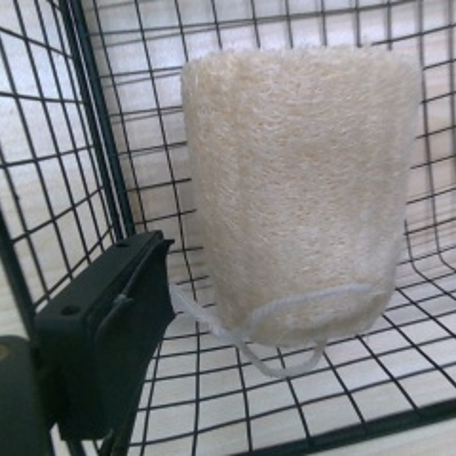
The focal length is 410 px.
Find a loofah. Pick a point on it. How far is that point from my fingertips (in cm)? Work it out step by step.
Where the fingertips would meet: at (316, 251), depth ≈ 11.2 cm
Loofah: at (301, 116), depth ≈ 9.4 cm
Forward = object depth - fingertip depth = 9.4 - 11.2 = -1.8 cm
Right of the fingertips ≈ -0.5 cm
Down from the fingertips ≈ -3.2 cm
Distance = √(forward² + right² + down²) = √((-1.8)² + (-0.5)² + (-3.2)²) = 3.7 cm
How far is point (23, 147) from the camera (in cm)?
14.2
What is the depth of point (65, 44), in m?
0.135
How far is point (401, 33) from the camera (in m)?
0.158
